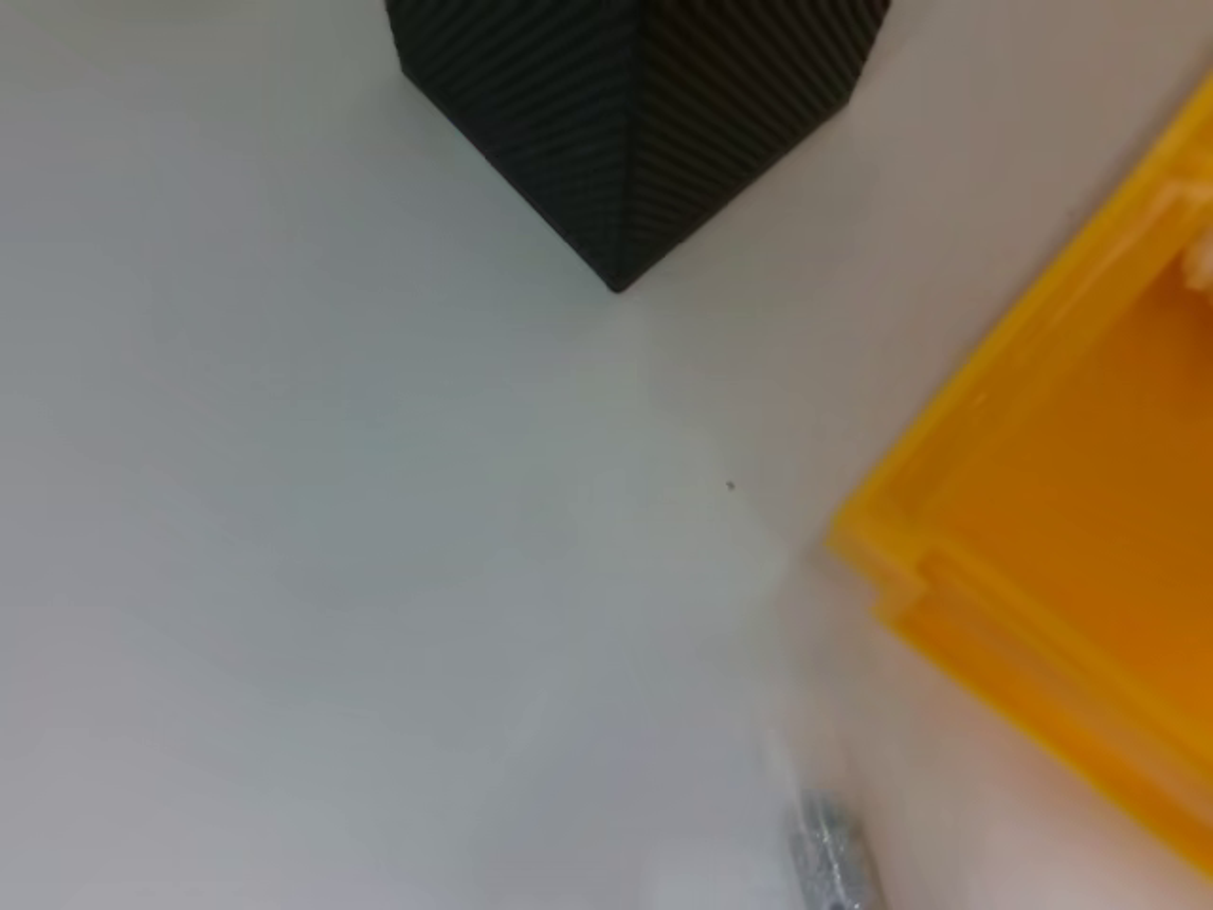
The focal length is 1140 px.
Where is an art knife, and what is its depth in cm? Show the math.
Position in the image: (834, 863)
Opposite edges: (791, 865), (867, 843)
Apparent size = √((867 − 791)² + (865 − 843)²) = 79 px
Physical size ≈ 1.5 cm
Depth = focal length × physical size ÷ apparent size = 1140 × 1.5 ÷ 79 = 21.6 cm
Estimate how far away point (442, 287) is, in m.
0.242
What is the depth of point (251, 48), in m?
0.255
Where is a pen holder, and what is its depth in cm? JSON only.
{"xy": [635, 95], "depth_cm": 17.1}
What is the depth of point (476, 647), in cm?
22.3
